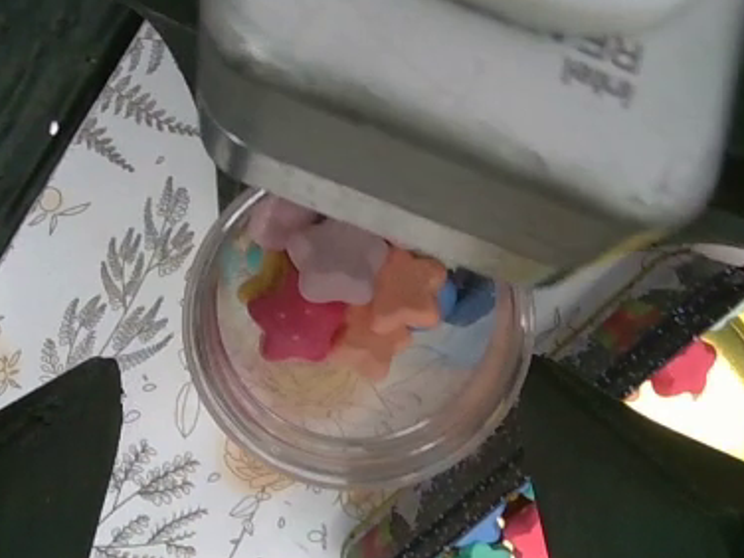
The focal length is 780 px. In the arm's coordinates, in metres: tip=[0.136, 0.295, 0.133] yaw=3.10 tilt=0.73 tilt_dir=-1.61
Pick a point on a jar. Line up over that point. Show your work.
Jar: at (442, 420)
Spot straight below the gripper: (323, 328)
Error right in the image ~ 0.026 m
Error up in the image ~ -0.014 m
Image right, in the arm's axes = (cos(yaw), sin(yaw)) = (cos(3.10), sin(3.10)) = (-0.999, 0.042)
Image up, in the arm's axes = (-sin(yaw), cos(yaw)) = (-0.042, -0.999)
Move = error right * image right + error up * image up = 0.026 * (-0.999, 0.042) + (-0.014) * (-0.042, -0.999) = (-0.025, 0.015) m
New position = tip + move = (0.136, 0.295) + (-0.025, 0.015) = (0.111, 0.310) m
Distance to move = sqrt((-0.025)**2 + 0.015**2) = 0.029 m
Lined up already (within 0.02 m)? 0.029 >= 0.02, so no
